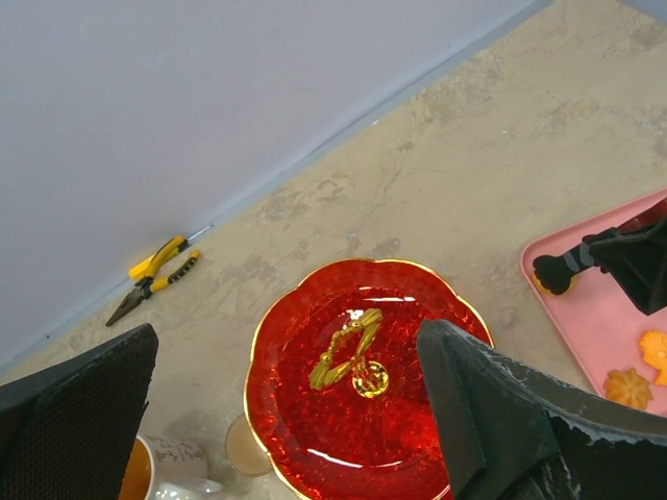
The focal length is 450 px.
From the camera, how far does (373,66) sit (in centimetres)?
66.0

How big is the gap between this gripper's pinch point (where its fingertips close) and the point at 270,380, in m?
0.16

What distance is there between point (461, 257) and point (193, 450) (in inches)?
15.31

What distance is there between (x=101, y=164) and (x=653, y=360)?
64.6 cm

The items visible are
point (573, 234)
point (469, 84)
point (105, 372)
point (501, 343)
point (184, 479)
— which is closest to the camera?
point (105, 372)

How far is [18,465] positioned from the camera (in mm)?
77

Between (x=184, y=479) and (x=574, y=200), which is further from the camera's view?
(x=574, y=200)

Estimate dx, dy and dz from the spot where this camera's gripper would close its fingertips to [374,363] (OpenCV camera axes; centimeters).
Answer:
(4.0, 4.8, 14.8)

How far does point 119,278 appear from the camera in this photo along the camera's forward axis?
0.66 metres

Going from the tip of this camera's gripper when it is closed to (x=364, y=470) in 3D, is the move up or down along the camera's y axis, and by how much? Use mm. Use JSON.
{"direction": "down", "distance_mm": 102}

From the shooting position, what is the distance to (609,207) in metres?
0.55

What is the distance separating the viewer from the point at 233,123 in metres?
0.59

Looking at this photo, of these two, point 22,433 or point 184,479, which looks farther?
point 184,479

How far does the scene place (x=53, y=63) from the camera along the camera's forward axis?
42.8 centimetres

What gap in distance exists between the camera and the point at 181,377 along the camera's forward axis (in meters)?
0.56

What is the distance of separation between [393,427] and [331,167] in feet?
1.48

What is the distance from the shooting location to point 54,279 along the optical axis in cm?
60.1

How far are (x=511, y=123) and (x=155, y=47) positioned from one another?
0.47 m

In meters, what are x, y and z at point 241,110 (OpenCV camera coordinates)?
(-0.122, -0.183, 0.587)

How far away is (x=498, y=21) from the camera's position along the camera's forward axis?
0.73 m

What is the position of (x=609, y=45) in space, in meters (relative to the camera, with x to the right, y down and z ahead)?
(0.397, -0.296, 0.656)

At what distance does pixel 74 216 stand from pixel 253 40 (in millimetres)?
313

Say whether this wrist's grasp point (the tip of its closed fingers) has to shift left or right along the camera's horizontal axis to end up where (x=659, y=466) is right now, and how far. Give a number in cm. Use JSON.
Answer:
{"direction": "right", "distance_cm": 5.0}

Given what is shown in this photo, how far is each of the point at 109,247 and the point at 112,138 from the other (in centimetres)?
17.3

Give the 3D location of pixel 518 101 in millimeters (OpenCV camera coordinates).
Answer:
(263, -212, 647)

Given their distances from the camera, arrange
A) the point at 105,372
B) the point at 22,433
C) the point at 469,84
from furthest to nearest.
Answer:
the point at 469,84 > the point at 105,372 > the point at 22,433

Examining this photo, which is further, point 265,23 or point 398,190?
point 398,190
